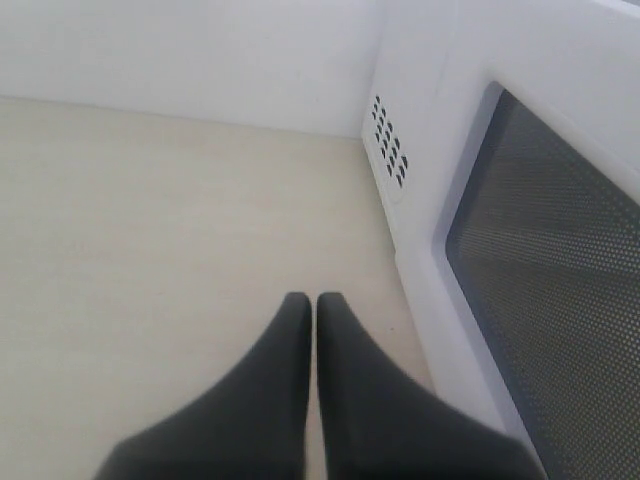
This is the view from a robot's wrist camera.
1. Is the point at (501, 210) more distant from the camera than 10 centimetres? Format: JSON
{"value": true}
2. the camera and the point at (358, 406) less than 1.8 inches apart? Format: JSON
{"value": false}
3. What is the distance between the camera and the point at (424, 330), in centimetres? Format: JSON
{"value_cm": 37.6}
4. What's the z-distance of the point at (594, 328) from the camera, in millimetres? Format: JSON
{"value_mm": 209}
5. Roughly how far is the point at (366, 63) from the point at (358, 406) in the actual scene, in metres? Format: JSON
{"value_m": 0.596}
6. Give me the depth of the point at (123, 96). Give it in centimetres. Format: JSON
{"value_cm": 62.3}
